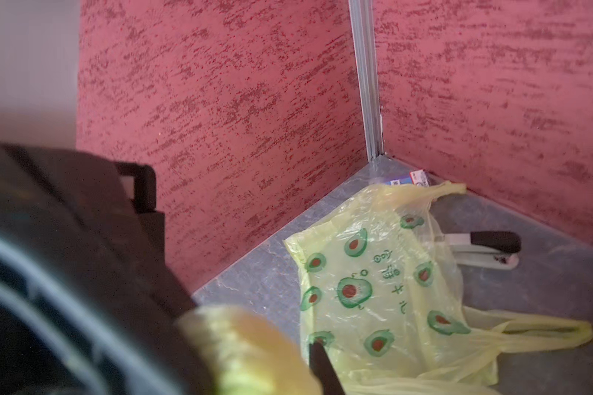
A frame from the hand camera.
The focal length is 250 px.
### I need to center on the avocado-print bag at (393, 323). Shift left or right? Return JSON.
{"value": "right"}

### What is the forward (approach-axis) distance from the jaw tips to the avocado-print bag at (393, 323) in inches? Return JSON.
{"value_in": 9.2}

